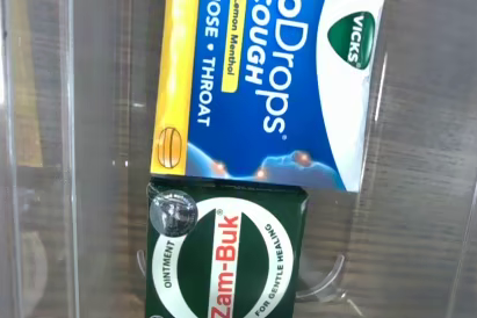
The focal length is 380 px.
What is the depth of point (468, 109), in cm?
18.8
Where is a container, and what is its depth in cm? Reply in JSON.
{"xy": [445, 251], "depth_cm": 20.3}
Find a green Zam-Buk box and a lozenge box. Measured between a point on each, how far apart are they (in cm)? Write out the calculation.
Green Zam-Buk box: at (225, 232), depth ≈ 14.3 cm
Lozenge box: at (269, 58), depth ≈ 12.9 cm
Difference in the image plane ≈ 6.3 cm
Depth difference = 14.3 - 12.9 = 1.4 cm
Distance = √(difference in the image plane² + depth difference²) = √(6.3² + 1.4²) = 6.5 cm
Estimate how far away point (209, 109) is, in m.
0.130
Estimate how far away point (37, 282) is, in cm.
16.5
